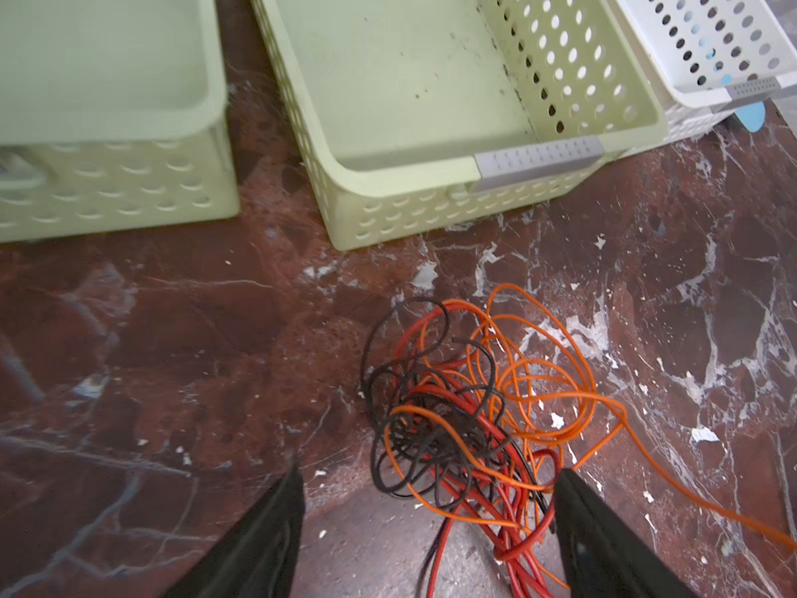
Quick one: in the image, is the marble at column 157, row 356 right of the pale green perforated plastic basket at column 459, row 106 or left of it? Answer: Left
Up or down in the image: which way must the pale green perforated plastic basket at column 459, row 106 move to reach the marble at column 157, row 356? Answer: Down
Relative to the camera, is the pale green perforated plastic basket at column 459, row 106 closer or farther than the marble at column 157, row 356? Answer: Farther
